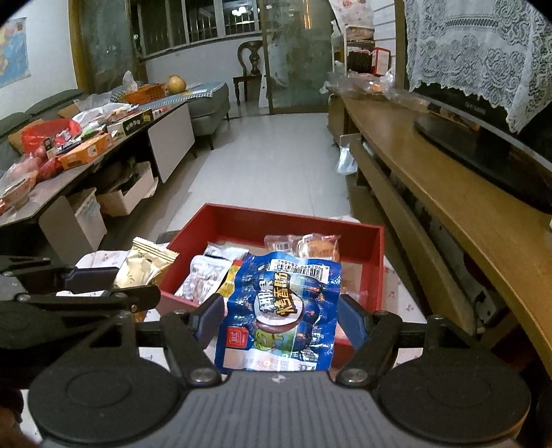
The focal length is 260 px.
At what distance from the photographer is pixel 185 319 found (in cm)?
9.7

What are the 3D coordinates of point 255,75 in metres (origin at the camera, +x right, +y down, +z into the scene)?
(-0.294, -2.108, 2.786)

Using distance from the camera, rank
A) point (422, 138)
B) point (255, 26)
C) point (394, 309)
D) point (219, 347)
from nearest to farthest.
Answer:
1. point (219, 347)
2. point (394, 309)
3. point (422, 138)
4. point (255, 26)

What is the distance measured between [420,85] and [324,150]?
3.043ft

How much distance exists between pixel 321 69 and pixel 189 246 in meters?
2.555

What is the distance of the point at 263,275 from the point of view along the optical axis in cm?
14.9

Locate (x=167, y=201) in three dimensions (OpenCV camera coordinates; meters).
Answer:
(-0.535, -0.189, 1.146)

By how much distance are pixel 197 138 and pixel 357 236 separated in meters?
1.742

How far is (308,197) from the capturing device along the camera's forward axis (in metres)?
1.070

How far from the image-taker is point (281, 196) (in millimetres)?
1092

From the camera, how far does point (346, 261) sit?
1.264ft

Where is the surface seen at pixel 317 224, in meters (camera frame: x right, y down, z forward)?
(0.056, -0.022, 0.366)

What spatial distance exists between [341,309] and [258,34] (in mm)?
3875

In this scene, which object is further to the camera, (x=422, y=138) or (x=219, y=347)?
(x=422, y=138)

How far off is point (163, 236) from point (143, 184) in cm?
53.3

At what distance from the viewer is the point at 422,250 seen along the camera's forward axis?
34.9 centimetres

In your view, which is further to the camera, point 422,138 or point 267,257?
point 422,138

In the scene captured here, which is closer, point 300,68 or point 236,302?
point 236,302

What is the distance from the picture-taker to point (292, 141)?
164.0 cm

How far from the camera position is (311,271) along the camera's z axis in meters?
0.150

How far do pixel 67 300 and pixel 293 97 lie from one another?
2.728m

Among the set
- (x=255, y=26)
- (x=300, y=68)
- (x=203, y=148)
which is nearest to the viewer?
(x=203, y=148)

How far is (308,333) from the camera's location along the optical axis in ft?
0.413
